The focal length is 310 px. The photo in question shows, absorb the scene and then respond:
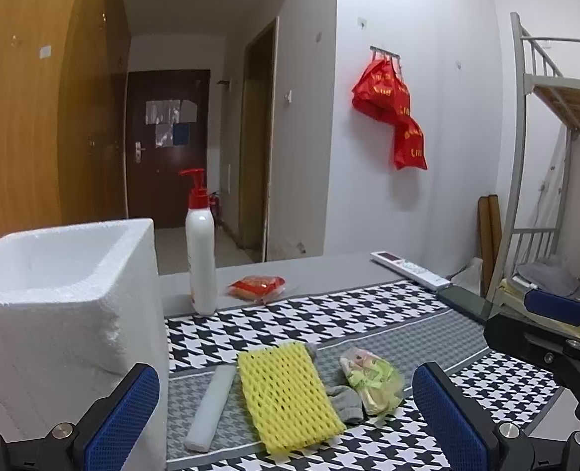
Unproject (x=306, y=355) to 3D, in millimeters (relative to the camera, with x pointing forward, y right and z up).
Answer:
(282, 17, -116)

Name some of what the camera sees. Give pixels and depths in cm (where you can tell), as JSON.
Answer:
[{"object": "white foam strip", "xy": [211, 407], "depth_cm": 23.4}, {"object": "yellow foam net", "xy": [286, 398]}, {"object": "grey sock", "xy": [345, 401], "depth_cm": 24.2}, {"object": "green-and-pink plastic packet", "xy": [371, 378], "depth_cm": 25.9}, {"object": "red snack packet", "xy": [258, 288], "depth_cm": 45.6}, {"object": "white styrofoam box", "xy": [38, 332], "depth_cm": 11.0}]

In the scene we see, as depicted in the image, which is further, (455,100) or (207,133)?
(207,133)

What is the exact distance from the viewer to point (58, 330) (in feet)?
0.372

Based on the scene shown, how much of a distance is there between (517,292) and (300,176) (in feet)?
4.382

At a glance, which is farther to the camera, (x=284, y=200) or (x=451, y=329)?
(x=284, y=200)

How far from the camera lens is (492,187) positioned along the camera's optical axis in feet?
6.727

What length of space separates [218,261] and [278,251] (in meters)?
0.772

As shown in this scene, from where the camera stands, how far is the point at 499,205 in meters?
2.065

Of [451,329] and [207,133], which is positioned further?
[207,133]

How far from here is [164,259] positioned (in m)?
2.671

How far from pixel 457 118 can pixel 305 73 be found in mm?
1029

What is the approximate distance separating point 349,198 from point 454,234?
3.224ft

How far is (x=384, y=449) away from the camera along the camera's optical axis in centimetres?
20.3

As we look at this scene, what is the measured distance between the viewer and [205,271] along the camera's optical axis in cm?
38.8

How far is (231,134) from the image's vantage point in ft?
10.262

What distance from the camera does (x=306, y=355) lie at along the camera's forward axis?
11.09 inches

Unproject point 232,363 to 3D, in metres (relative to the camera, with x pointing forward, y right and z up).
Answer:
(0.312, -0.063, -0.139)
